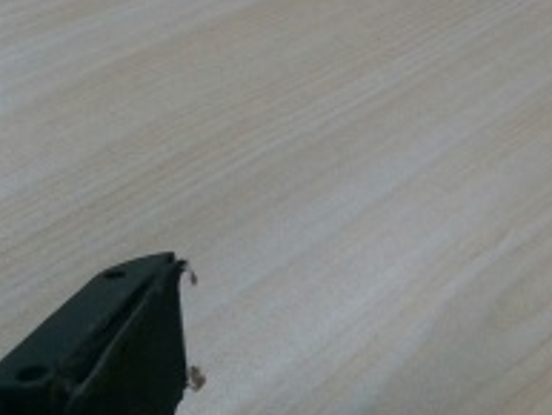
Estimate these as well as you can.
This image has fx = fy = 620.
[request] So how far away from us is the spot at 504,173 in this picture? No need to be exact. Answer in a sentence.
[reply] It's about 160mm away.
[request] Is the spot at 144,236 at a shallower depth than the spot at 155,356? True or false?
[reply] false
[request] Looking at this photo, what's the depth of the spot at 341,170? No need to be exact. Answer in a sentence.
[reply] The depth is 157mm.
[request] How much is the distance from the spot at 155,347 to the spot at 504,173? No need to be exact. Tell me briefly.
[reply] Approximately 111mm.
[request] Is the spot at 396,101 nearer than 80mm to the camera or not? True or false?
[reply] false
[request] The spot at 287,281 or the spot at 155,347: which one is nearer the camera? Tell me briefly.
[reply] the spot at 155,347
